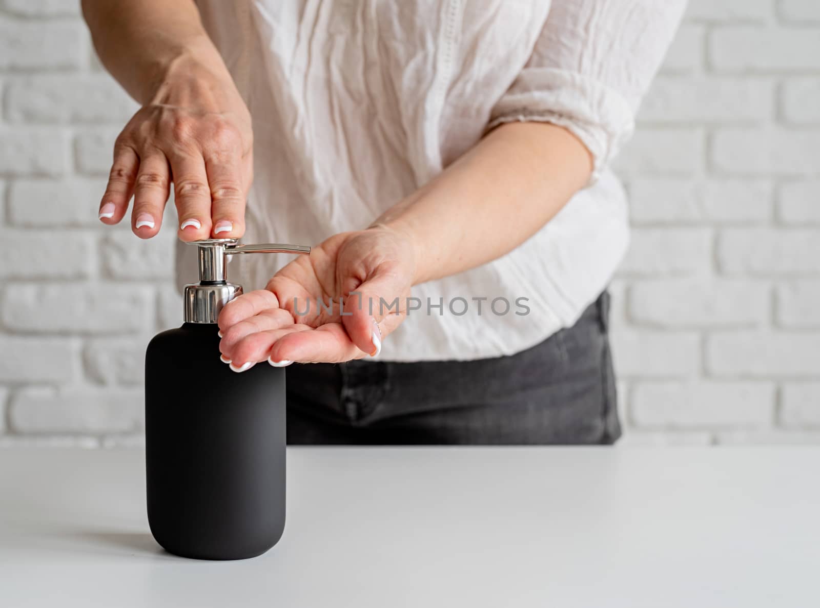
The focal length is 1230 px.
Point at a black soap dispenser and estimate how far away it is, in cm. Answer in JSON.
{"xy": [211, 427], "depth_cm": 72.8}
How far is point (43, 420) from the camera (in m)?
1.468
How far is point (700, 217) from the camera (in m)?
1.481
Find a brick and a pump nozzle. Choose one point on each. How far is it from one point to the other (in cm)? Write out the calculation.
Brick: at (702, 405), depth ≈ 151.9 cm
Pump nozzle: at (217, 276), depth ≈ 74.4 cm
Offset across the image ≈ 50.0 cm
Depth offset = 151.9 - 74.4 = 77.5 cm
Distance = √(offset across the image² + depth offset²) = √(50.0² + 77.5²) = 92.2 cm
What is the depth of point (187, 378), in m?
0.727
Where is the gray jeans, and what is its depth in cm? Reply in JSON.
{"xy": [467, 395], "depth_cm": 107.3}
